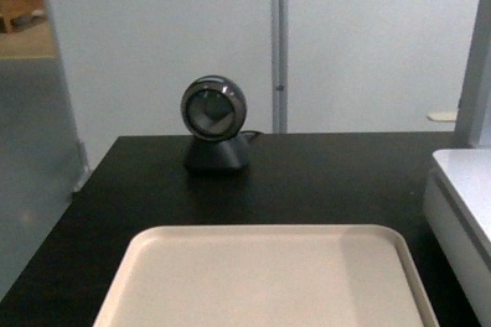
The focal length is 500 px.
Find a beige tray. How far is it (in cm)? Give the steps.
Position in the image: (208, 301)
Endpoints: (104, 301), (428, 301)
Size in pixels = 428 − 104 = 324 px
Physical size ≈ 30.0 cm
Distance = focal length × physical size / size in pixels = 500 × 30.0 / 324 = 46.3 cm
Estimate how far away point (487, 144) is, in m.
0.64
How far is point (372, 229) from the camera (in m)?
0.57
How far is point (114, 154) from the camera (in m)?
0.78
